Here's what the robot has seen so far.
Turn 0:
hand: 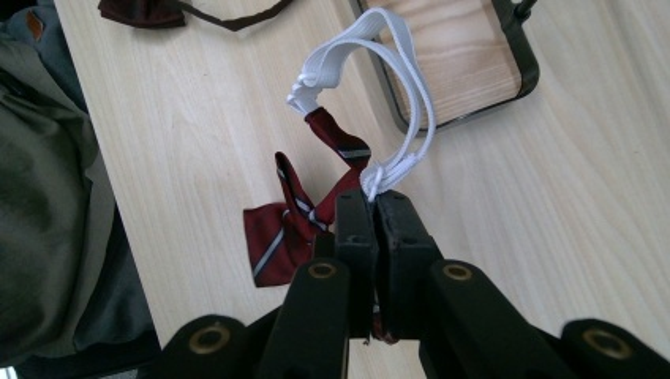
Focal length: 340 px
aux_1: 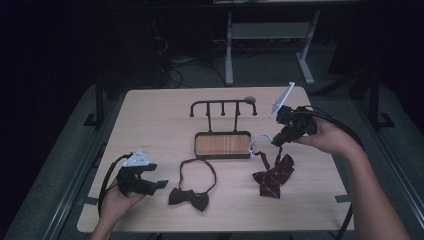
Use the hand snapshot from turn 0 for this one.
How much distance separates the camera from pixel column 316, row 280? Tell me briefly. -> Roughly 6.9 centimeters from the viewpoint.
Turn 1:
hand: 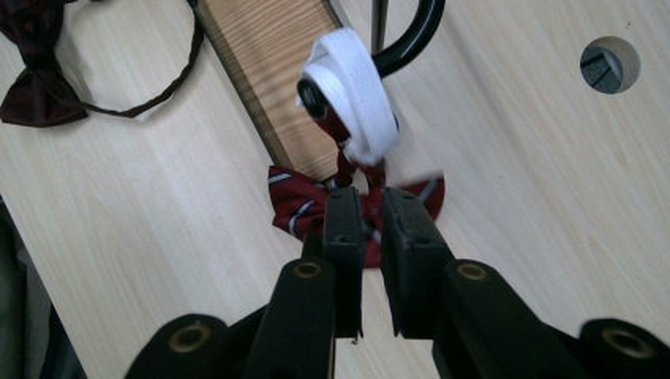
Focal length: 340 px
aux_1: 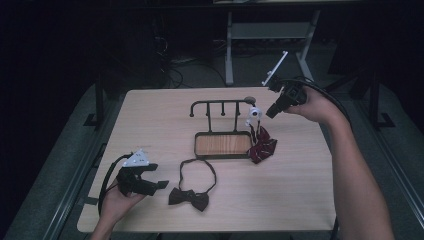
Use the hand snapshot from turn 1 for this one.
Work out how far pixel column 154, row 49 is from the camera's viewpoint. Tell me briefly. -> Roughly 29.9 centimeters.
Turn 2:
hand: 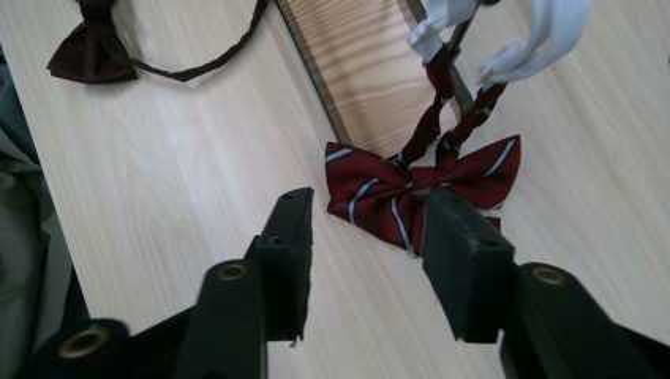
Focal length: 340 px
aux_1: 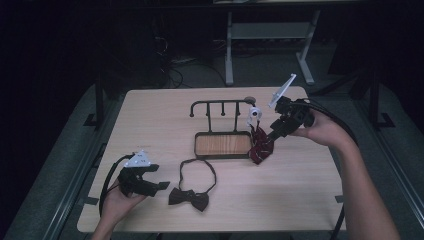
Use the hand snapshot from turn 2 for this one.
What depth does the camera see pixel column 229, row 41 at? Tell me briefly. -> Looks like 28.4 centimeters.
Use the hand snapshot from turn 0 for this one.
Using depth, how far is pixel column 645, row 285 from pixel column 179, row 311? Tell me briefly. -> 34.7 centimeters
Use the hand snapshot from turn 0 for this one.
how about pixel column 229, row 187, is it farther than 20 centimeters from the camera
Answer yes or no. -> Yes
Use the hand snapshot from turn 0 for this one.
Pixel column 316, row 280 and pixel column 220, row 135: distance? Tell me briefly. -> Estimated: 22.8 centimeters.
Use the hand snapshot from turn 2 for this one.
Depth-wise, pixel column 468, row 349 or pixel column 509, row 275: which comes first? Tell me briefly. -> Pixel column 509, row 275 is closer.
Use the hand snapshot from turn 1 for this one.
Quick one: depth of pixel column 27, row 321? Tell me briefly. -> Roughly 35.9 centimeters.
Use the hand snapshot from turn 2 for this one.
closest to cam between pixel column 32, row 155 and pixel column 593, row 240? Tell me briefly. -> It looks like pixel column 593, row 240 is nearer.
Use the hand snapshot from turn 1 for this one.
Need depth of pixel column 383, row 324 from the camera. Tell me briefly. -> Roughly 28.4 centimeters.
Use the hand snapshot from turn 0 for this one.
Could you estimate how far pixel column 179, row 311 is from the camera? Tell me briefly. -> I'd estimate 26.6 centimeters.
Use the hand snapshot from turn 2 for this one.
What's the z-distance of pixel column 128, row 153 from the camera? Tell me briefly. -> Roughly 27.6 centimeters.
